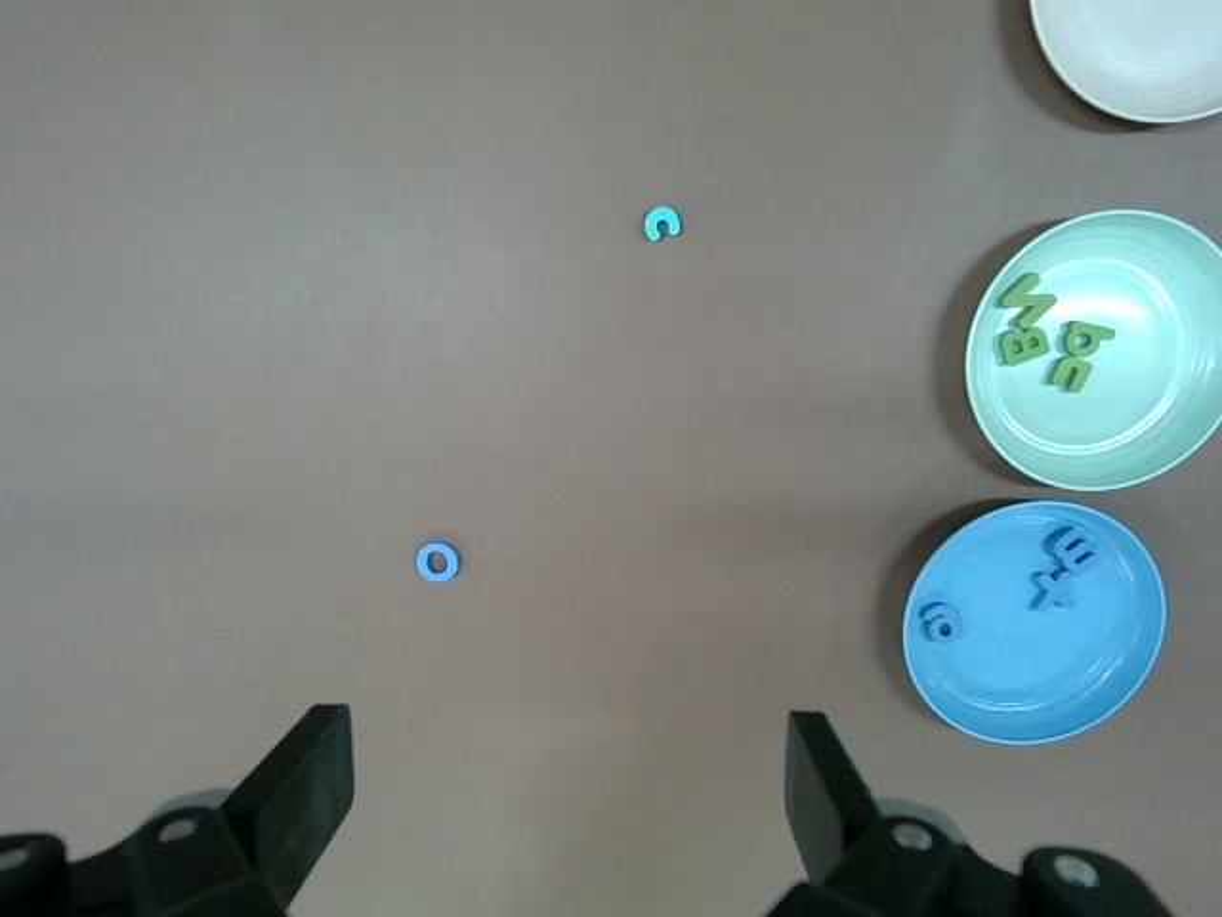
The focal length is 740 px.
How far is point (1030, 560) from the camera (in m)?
0.570
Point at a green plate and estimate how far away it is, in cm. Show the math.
Position in the image: (1096, 329)
Edge pixels: (1094, 214), (1094, 490)
Apparent size = 490 − 214 = 276 px
Real size ≈ 19.5 cm
Distance from the camera = focal length × real size / apparent size = 740 × 19.5 / 276 = 52.3 cm
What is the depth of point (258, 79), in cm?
52.7
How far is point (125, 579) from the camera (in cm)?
60.0
